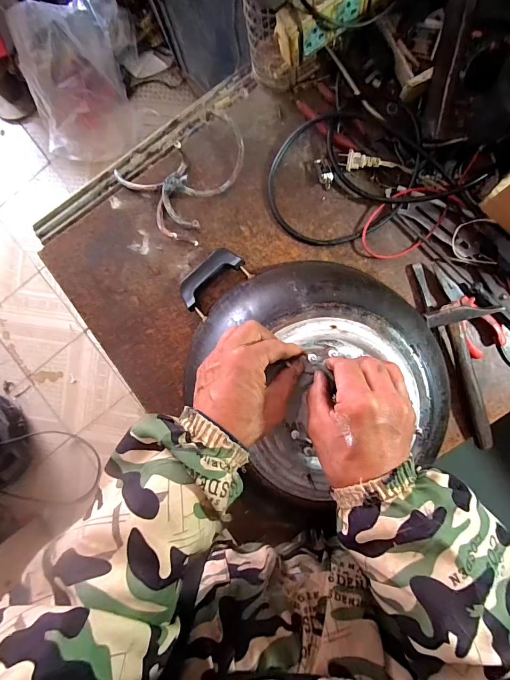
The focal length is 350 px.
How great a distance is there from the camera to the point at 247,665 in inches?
12.08

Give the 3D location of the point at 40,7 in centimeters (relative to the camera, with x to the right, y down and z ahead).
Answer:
(-62.2, -96.2, 100.7)

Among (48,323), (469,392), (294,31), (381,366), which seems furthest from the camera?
(48,323)

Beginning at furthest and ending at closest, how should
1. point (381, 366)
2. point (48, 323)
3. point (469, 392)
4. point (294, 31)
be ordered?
point (48, 323), point (469, 392), point (294, 31), point (381, 366)

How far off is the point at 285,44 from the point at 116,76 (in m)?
1.094

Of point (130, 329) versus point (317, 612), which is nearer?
point (317, 612)

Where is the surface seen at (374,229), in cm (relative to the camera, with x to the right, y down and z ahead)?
(16.9, -15.7, 49.4)

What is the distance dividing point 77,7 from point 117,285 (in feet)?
3.497

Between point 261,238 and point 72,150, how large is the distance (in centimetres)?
112.1

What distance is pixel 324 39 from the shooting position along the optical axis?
0.399m

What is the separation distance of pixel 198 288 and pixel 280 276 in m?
0.135

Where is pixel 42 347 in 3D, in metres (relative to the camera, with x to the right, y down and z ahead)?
(-0.782, 0.029, 1.284)

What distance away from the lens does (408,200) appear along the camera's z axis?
489 mm

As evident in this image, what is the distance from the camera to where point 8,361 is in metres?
1.285

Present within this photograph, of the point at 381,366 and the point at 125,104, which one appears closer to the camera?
the point at 381,366

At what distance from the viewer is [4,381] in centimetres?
127.4

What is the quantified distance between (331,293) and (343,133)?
0.275 metres

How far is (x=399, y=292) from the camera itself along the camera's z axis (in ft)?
1.632

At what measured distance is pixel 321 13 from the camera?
0.370 meters

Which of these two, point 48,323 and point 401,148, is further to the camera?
point 48,323

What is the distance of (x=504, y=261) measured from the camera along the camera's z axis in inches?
18.36

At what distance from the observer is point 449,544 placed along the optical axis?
241 millimetres

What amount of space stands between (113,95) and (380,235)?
129.3cm
